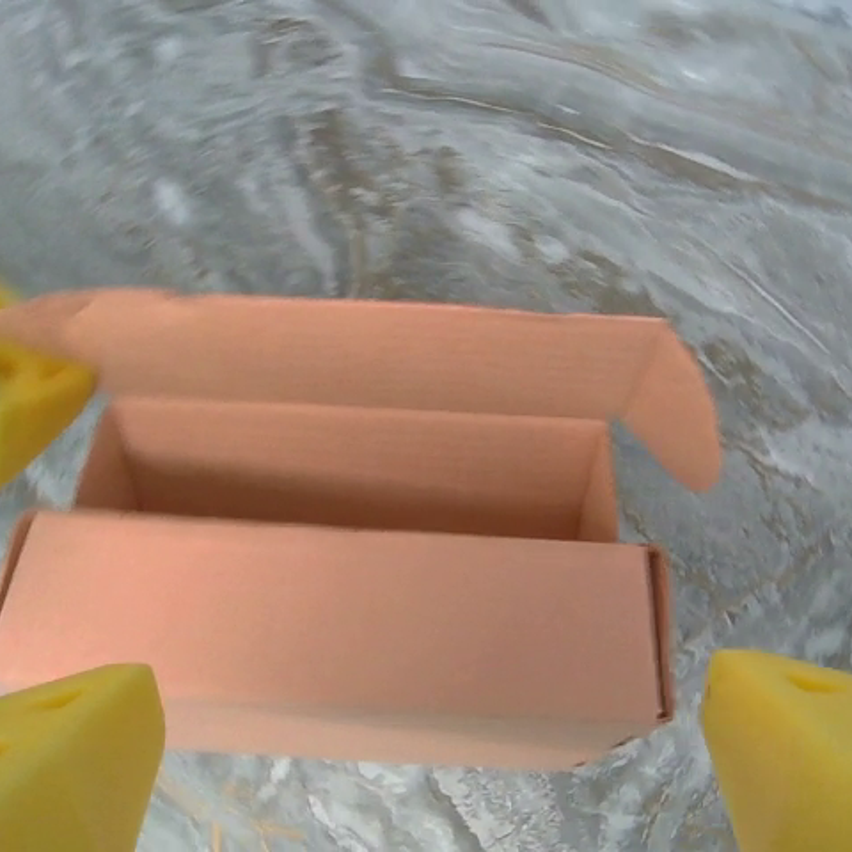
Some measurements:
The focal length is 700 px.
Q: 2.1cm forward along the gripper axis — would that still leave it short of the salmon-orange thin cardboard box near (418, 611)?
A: yes
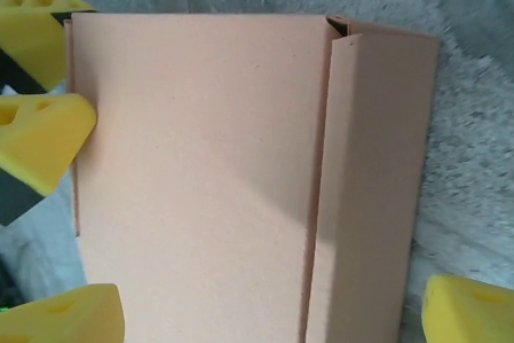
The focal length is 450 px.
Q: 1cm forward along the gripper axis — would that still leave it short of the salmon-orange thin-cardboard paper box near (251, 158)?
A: yes
